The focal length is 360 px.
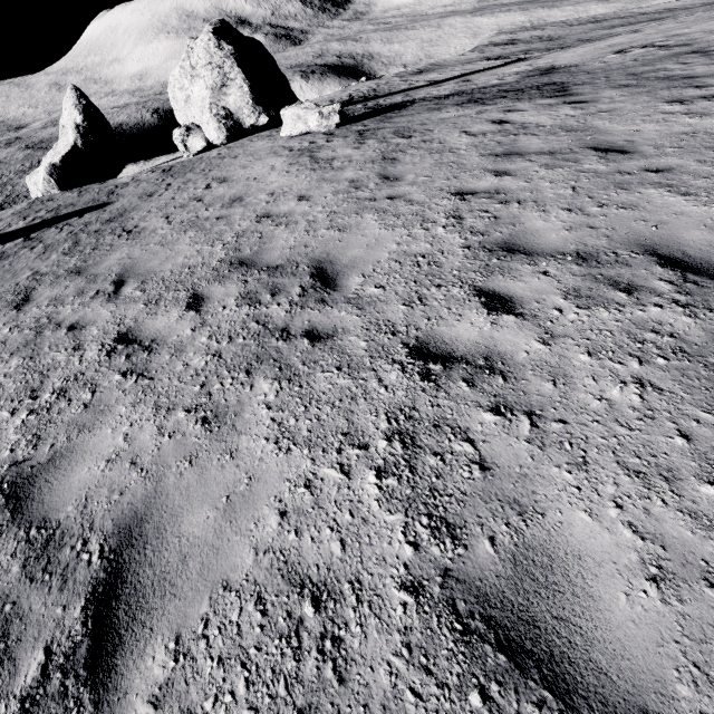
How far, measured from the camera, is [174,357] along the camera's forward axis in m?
4.30

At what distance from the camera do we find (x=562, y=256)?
13.9 feet

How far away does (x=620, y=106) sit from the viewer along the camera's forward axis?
8219 millimetres

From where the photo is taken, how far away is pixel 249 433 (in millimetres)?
3201

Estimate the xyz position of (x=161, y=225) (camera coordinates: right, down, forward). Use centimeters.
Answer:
(-482, -323, 880)

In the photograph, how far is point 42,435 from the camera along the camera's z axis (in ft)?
12.2

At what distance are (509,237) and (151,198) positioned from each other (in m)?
11.7

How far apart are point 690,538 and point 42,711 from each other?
379 cm

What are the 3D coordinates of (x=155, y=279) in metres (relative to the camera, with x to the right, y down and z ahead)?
(-3.53, -1.36, 6.25)

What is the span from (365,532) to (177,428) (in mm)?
2106

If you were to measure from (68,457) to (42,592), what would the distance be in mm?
1262

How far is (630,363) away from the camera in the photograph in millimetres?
2949

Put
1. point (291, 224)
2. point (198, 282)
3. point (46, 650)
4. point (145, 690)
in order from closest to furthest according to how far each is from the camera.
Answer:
point (145, 690), point (46, 650), point (198, 282), point (291, 224)

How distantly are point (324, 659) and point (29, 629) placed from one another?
6.65 ft

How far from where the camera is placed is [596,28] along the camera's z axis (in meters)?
52.1

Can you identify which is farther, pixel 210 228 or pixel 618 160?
pixel 210 228

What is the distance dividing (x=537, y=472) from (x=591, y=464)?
0.36m

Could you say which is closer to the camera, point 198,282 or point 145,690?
point 145,690

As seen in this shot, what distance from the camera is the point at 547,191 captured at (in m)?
5.62

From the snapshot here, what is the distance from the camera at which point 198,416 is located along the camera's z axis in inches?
137

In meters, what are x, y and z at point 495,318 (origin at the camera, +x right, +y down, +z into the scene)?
(1.43, -0.40, 3.67)

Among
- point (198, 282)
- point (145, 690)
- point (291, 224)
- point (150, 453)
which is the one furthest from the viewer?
point (291, 224)
